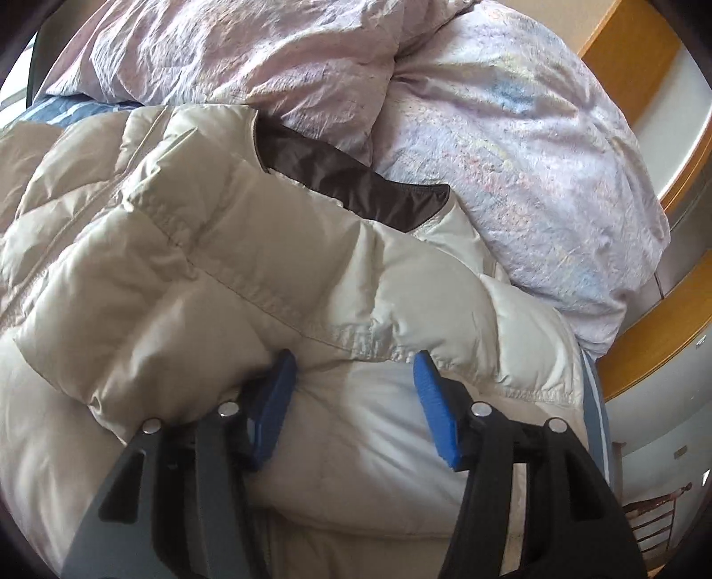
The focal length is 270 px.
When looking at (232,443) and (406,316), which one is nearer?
(232,443)

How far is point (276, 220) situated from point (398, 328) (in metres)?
0.077

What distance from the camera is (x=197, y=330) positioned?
3.08 inches

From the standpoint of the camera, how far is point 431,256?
17.1cm

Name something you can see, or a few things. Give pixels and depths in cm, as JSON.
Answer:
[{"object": "pink duvet", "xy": [512, 146], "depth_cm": 23.9}, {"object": "brown collar", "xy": [356, 182], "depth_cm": 21.7}, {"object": "folded sleeve", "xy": [167, 319], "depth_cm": 7.2}]

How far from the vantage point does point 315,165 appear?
8.13 inches

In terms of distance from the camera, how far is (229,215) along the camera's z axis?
0.109 meters

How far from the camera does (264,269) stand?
0.109 meters

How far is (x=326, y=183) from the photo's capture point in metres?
0.208

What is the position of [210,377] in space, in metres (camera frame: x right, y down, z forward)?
(-0.048, 0.029, 0.079)

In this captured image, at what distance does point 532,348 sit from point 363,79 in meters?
0.277

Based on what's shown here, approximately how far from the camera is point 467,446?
65 millimetres

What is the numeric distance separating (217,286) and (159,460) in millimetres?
65

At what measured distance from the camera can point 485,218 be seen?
0.844 ft

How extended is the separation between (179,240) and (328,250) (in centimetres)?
6.9

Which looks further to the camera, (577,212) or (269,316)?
(577,212)

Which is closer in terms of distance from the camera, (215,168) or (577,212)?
(215,168)

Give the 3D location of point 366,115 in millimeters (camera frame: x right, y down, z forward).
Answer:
(11, -168, 222)
